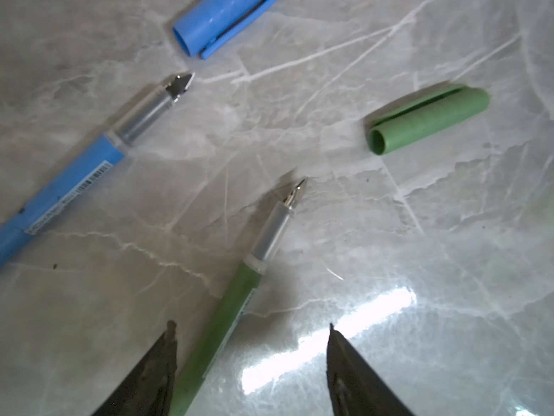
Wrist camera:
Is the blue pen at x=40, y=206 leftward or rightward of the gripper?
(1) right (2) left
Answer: 2
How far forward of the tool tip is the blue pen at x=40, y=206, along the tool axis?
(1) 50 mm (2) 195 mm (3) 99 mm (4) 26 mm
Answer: 4
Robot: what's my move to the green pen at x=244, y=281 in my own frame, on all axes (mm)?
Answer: 3 mm to the left, 14 mm up and 20 mm forward
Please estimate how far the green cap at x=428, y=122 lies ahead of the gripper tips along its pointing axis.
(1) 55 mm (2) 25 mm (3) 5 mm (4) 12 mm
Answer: 1
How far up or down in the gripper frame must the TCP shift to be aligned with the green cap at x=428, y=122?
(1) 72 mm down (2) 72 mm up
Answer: 2
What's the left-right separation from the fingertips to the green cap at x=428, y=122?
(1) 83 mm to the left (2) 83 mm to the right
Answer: 2
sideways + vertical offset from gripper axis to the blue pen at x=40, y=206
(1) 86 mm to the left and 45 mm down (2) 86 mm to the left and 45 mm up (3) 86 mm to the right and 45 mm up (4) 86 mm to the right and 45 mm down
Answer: 2
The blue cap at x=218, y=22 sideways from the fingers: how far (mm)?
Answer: 14 mm to the left
